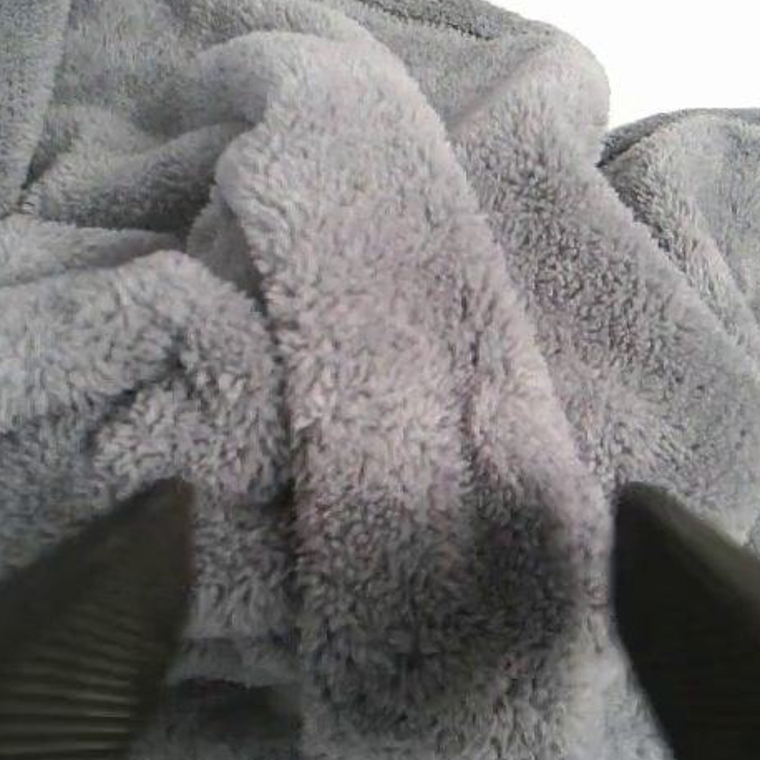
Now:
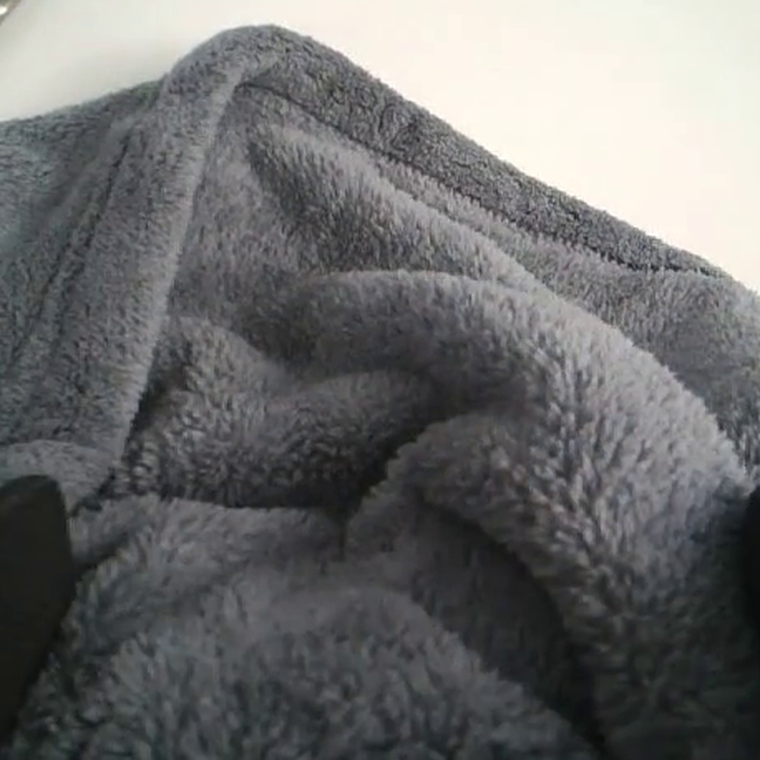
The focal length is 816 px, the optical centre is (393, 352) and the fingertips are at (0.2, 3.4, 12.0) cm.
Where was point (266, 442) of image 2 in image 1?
[120, 179]
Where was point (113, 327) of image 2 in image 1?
[4, 95]
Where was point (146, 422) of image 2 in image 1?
[37, 176]
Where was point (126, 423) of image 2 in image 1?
[19, 170]
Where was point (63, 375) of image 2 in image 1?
out of view
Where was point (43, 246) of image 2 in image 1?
out of view
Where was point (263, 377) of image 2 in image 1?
[134, 143]
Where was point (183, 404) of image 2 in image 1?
[63, 160]
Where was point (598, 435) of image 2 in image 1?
[295, 119]
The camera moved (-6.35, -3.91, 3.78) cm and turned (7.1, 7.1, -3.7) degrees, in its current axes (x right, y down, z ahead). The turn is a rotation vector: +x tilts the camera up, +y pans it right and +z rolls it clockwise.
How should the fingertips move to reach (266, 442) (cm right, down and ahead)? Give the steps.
In image 1: (120, 179)
Lens distortion: small
Without the rotation = (120, 179) rotated by (-7.1, -7.1, 3.7) degrees = (18, 256)
Shift in x = 18 - 266 = -248 px
Pixels from centre = 18 - 393 = -375 px
Depth = (focal length × move right - pixels from centre × move ahead) / shift = (816 × (-6.35) - (-375) × 3.78) / (-248) = (-5181.6 - (-1417.5)) / (-248) = -3764.1 / (-248) = 15.2 cm
Right of the camera = (x - centre x) × depth / focal length = (266 - 393) × 15.2 / 816 = -2.4 cm
Down from the camera = (y - centre y) × depth / focal length = (442 - 352) × 15.2 / 816 = 1.7 cm
From the fingertips = (right, down, depth) - fingertips = (-2.4, 1.7, 15.2) - (0.2, 3.4, 12.0) = (-2.6, -1.7, 3.2) cm
Would the fingertips close on that exact spot? no
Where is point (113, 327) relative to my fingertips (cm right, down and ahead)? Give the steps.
In image 1: (4, 95)
Lens distortion: small
Without the rotation = (4, 95) rotated by (-7.1, -7.1, 3.7) degrees = (-97, 161)
Shift in x = -97 - 113 = -210 px
Pixels from centre = -97 - 393 = -490 px
Depth = (focal length × move right - pixels from centre × move ahead) / shift = (816 × (-6.35) - (-490) × 3.78) / (-210) = (-5181.6 - (-1852.2)) / (-210) = -3329.4 / (-210) = 15.9 cm
Right of the camera = (x - centre x) × depth / focal length = (113 - 393) × 15.9 / 816 = -5.5 cm
Down from the camera = (y - centre y) × depth / focal length = (327 - 352) × 15.9 / 816 = -0.5 cm
From the fingertips = (right, down, depth) - fingertips = (-5.5, -0.5, 15.9) - (0.2, 3.4, 12.0) = (-5.7, -3.9, 3.9) cm
Would the fingertips close on that exact spot? no
